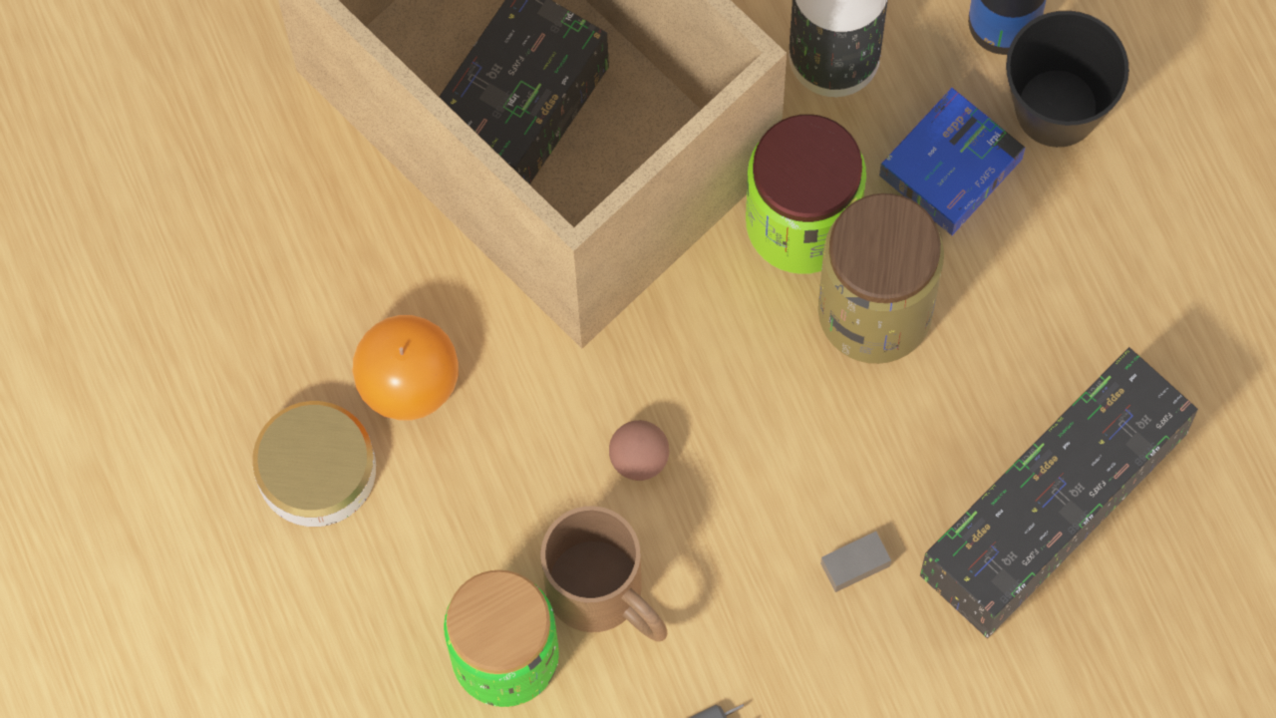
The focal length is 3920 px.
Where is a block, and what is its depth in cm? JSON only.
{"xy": [855, 561], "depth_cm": 274.2}
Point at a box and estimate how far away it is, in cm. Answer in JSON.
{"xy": [952, 161], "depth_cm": 281.9}
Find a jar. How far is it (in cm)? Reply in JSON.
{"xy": [501, 638], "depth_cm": 263.4}
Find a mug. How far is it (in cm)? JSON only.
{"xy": [596, 573], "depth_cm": 275.7}
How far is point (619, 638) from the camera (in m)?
2.75
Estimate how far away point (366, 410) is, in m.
2.80
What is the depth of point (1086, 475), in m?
2.71
